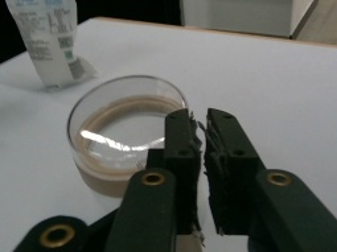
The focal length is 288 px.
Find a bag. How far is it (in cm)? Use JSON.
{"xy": [44, 25], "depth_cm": 37.6}
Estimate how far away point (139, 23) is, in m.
0.608
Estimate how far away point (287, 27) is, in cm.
169.8
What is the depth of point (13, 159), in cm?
32.5
